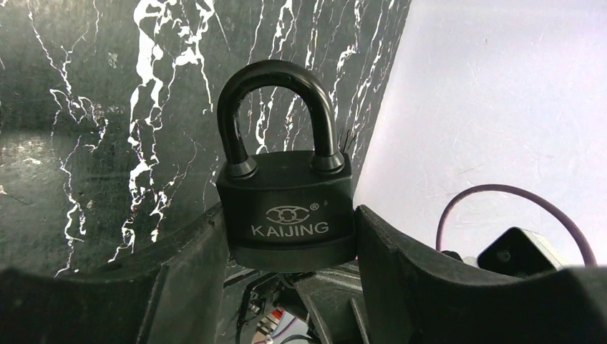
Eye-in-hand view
(1) Depth reading at the black padlock near 286,208? A rough figure will do. Reply in plain English.
Solution: The depth of the black padlock near 286,208 is 11 cm.
(2) Can you tell how far the point at 91,33 is from the camera? A rough figure will do. Reply in plain English.
Solution: Seen from the camera, the point at 91,33 lies at a depth of 16 cm.
(3) The black padlock near 286,208 from the point at 208,97, distance? A rough figure will do. Reply in plain English.
Solution: Between the black padlock near 286,208 and the point at 208,97, the distance is 16 cm.
